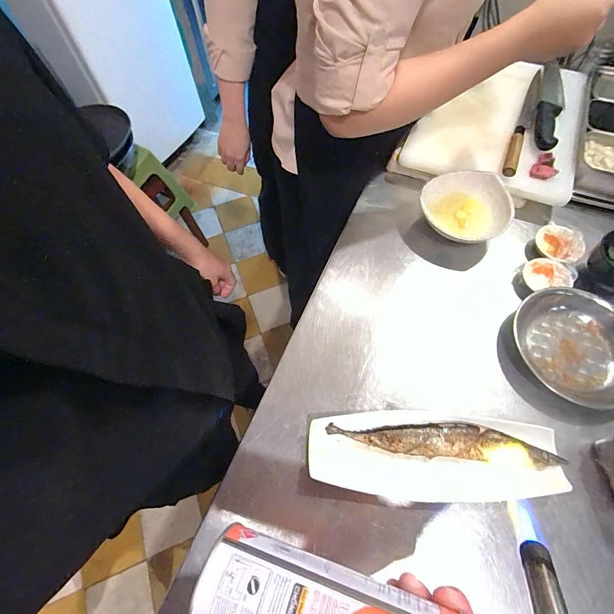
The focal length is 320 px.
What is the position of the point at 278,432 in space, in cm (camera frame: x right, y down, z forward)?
(-3.9, 16.9, 43.9)

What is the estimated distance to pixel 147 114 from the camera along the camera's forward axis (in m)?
1.65

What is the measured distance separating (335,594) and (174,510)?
1.11 meters

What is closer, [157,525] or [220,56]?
[220,56]

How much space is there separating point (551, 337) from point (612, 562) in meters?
0.27

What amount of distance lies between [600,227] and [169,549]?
1.38m

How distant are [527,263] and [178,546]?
123.6cm

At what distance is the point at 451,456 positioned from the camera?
395 millimetres

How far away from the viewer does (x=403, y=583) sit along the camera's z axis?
212 mm

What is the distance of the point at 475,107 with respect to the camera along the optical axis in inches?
25.41

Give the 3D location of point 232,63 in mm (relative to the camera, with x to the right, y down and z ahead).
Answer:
(-143, -467, 621)

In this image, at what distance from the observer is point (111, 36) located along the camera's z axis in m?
1.46

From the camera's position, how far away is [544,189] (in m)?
0.55

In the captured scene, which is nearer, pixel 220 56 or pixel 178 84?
pixel 220 56

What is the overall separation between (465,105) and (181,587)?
0.90 m

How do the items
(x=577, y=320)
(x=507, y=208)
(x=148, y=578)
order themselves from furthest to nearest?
1. (x=148, y=578)
2. (x=507, y=208)
3. (x=577, y=320)

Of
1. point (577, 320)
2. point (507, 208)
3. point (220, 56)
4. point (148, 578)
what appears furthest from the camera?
point (148, 578)

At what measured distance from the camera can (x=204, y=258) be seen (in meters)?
0.57

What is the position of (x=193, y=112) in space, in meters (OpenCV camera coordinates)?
(-0.586, -1.008, 1.678)

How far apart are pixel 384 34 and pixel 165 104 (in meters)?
1.71

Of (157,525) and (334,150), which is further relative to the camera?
(157,525)

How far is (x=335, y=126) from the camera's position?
0.43 metres

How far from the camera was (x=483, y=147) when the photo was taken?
0.61 meters
